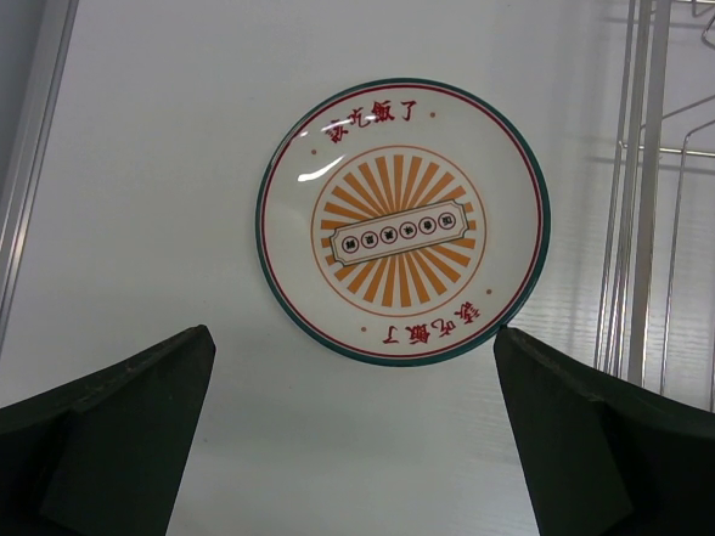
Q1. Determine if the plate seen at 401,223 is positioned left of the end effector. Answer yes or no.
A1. No.

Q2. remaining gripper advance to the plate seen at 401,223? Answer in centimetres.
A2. 16.8 cm.

